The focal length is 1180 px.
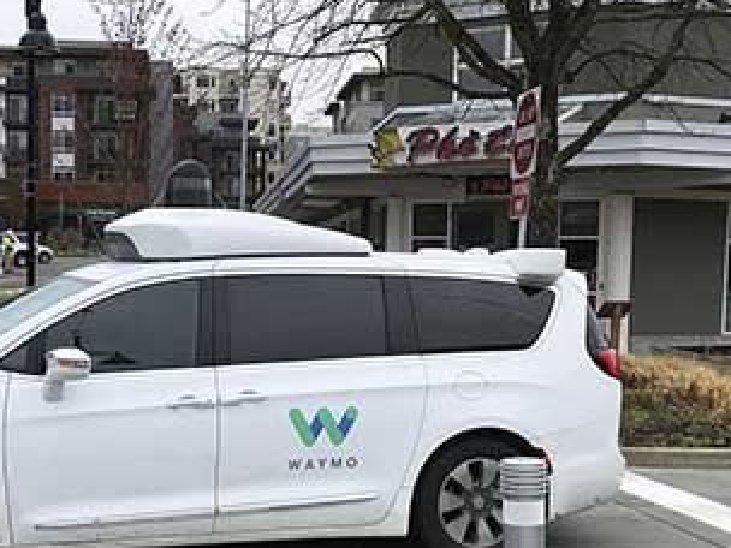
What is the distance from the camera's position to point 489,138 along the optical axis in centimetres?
1831

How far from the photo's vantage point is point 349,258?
257 inches

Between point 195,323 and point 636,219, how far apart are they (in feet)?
53.1

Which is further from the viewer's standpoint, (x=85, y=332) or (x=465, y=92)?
(x=465, y=92)

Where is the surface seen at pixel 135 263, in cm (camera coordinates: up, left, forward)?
(6, 122, 619)

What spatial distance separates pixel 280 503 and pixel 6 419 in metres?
1.44

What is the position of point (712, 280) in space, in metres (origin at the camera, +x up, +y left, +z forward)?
(-0.12, -6.03, 21.58)

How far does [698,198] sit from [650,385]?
9.92 meters

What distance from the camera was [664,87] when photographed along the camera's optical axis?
2286 cm

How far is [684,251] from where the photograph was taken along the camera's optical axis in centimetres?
2139

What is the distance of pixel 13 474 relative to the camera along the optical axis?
5.40 meters

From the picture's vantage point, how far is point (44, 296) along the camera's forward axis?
6.03m

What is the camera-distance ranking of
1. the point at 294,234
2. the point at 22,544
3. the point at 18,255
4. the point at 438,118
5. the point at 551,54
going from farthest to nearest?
1. the point at 18,255
2. the point at 438,118
3. the point at 551,54
4. the point at 294,234
5. the point at 22,544

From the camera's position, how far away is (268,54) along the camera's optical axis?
12.6 metres

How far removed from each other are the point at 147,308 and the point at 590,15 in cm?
763

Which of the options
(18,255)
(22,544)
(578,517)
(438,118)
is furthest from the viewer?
(18,255)

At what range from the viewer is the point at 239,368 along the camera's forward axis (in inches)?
233

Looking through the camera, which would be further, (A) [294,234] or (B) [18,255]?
(B) [18,255]

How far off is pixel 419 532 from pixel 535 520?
166 centimetres

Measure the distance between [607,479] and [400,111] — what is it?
16.5 metres

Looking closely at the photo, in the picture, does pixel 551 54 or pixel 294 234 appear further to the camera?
pixel 551 54

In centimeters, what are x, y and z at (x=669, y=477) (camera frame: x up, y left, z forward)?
(-162, -240, 969)

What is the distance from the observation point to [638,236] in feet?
69.3
